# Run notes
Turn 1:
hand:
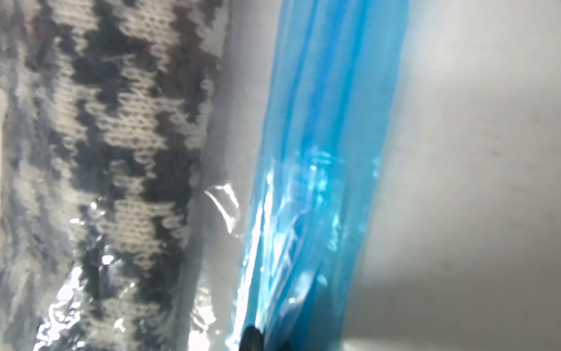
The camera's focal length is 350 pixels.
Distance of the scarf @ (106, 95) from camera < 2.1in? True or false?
false

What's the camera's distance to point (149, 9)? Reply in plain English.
3in.

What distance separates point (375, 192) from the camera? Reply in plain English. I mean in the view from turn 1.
About 3in from the camera.

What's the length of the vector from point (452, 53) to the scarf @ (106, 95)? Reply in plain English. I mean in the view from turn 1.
About 3in apart.

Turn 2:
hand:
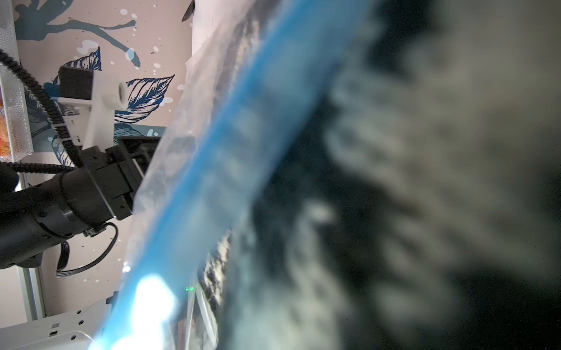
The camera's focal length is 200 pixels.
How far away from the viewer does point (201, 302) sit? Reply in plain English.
I'd estimate 3in.

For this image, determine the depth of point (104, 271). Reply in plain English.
The camera is 24in from point (104, 271).

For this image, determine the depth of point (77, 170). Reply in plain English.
Looks like 6in.

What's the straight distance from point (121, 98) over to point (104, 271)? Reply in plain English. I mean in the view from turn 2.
Estimated: 26in.

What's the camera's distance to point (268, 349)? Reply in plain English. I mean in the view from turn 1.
Close to 3in.

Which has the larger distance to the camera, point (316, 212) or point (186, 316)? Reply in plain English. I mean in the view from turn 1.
I think point (186, 316).

